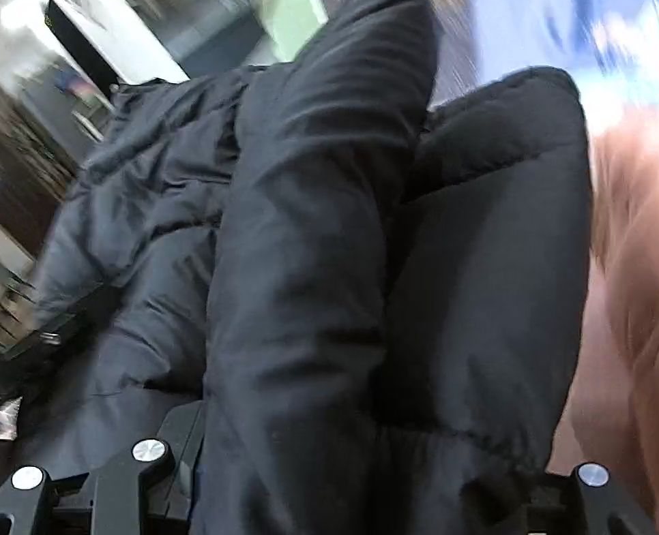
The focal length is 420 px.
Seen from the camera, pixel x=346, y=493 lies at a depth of 6.2 cm.
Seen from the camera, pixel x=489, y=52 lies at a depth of 52.6 cm.
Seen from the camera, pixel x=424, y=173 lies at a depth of 9.8 cm.
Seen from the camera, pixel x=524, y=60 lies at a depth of 48.7 cm.
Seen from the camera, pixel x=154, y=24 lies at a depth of 226.8 cm.
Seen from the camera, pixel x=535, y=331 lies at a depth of 7.1 cm.
